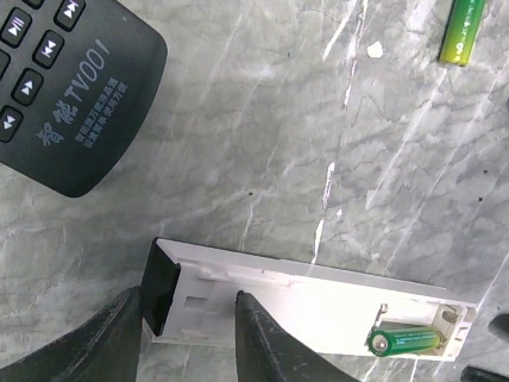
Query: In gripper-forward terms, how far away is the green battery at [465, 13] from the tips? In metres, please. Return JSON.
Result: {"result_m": 0.095}
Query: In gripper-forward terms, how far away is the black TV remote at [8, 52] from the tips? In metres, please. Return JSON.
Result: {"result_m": 0.016}
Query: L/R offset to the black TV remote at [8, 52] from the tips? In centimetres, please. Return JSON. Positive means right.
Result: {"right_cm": -3.8}
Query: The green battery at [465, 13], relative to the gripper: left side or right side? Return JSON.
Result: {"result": "right"}
